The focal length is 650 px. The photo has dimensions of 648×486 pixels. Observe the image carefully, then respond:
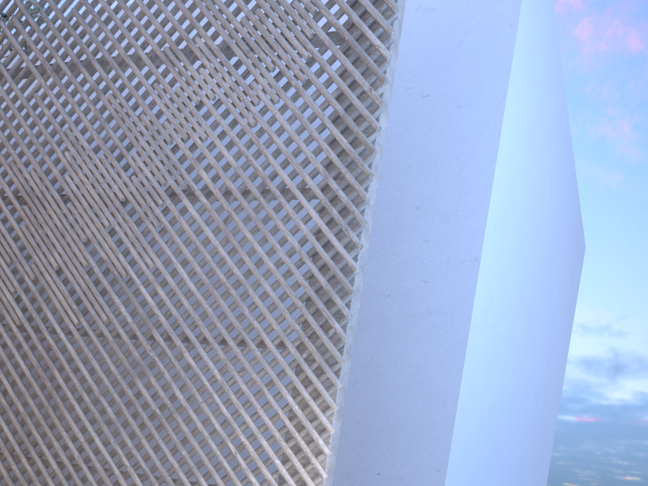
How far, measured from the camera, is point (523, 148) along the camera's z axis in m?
5.08

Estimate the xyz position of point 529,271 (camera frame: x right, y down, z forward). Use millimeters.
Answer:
(1661, 230, 5655)

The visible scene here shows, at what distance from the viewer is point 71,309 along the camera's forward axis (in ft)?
12.6

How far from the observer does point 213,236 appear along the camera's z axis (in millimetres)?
3685

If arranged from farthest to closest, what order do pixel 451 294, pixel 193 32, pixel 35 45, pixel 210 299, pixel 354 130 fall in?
pixel 193 32
pixel 210 299
pixel 35 45
pixel 451 294
pixel 354 130

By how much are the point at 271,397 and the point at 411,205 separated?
179cm

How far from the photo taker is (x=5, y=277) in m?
4.07

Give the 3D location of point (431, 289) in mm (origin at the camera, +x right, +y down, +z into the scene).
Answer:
(662, 269, 4249)

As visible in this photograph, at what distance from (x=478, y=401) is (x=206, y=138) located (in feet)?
7.47

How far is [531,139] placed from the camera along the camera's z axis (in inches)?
209

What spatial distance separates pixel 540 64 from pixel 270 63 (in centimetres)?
231

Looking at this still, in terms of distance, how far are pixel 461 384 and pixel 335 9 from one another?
2.75 metres

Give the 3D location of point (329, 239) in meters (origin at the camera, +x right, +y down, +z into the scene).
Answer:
(0.03, -0.01, 3.45)

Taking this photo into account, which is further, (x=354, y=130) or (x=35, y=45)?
(x=35, y=45)

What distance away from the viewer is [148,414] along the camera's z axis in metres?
4.83

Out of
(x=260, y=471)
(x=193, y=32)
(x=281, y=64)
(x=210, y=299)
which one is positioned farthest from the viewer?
(x=193, y=32)

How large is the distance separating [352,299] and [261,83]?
1.22 meters

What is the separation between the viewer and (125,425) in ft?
11.5

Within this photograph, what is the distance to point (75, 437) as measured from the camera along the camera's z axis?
11.8ft

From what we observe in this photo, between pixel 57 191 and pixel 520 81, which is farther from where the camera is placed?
pixel 520 81

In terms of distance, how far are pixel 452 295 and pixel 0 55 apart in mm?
3155

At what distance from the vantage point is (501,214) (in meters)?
4.60

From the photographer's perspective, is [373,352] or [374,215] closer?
[373,352]
